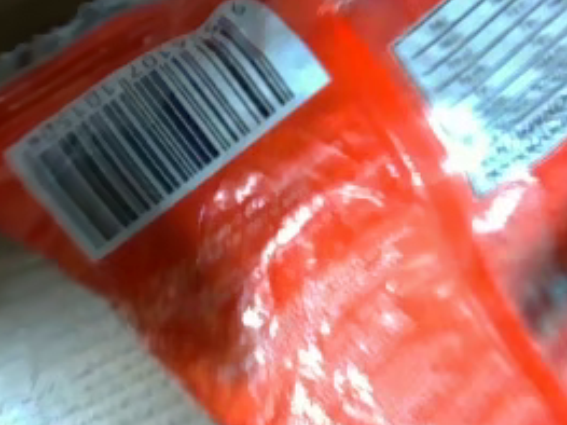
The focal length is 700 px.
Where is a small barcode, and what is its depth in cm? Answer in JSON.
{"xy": [156, 128], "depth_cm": 10.1}
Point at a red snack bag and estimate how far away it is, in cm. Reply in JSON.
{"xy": [322, 147], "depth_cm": 10.8}
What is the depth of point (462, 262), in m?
0.122
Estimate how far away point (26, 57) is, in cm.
11.3
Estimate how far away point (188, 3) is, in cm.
10.8
